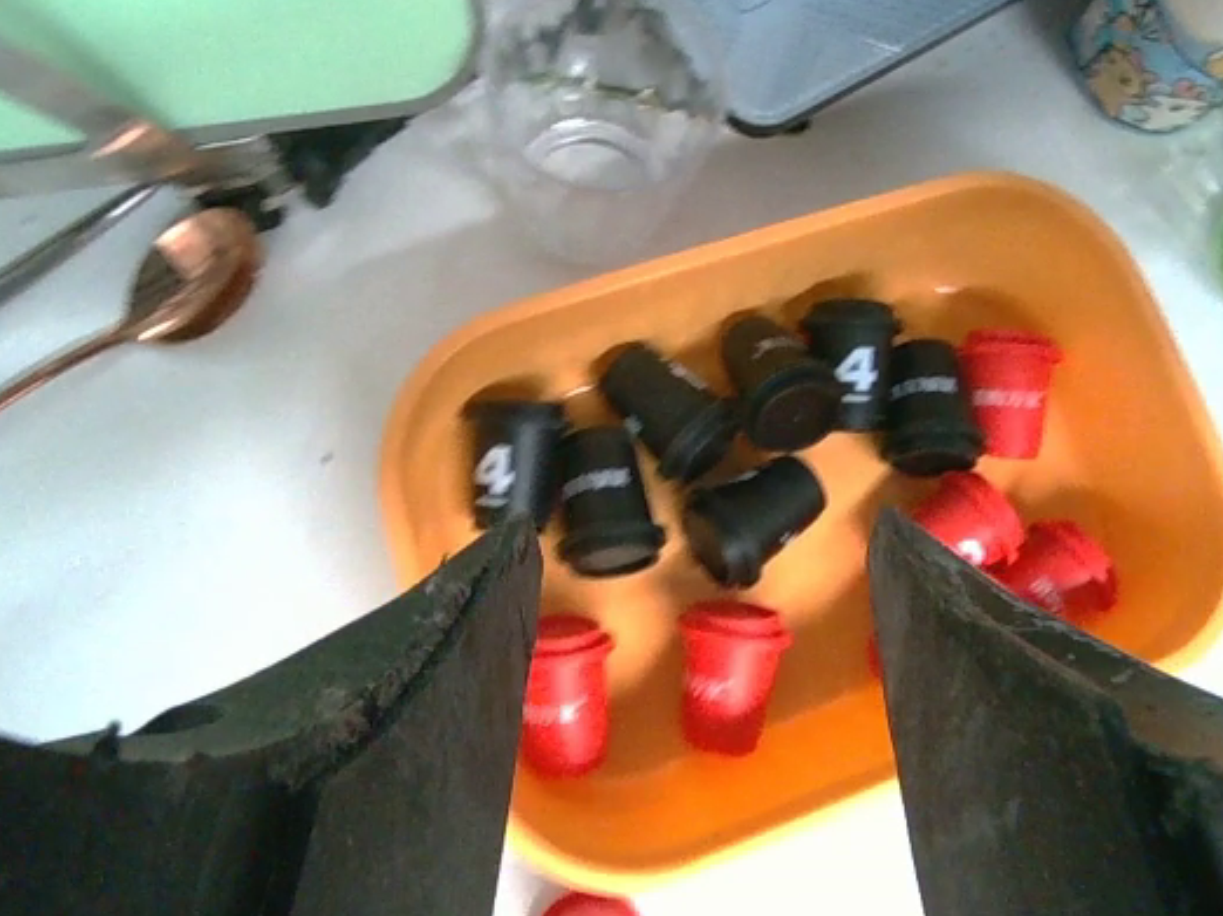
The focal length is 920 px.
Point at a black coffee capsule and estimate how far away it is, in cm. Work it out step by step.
Position in the image: (610, 539)
Edge pixels: (612, 427), (612, 575)
Size in pixels = 575 - 427 = 148 px
Physical size ~ 4.7 cm
Distance from the camera = focal length * physical size / size in pixels = 920 * 4.7 / 148 = 29.2 cm
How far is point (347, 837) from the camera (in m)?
0.07
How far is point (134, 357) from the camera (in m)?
0.31
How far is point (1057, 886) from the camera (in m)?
0.07
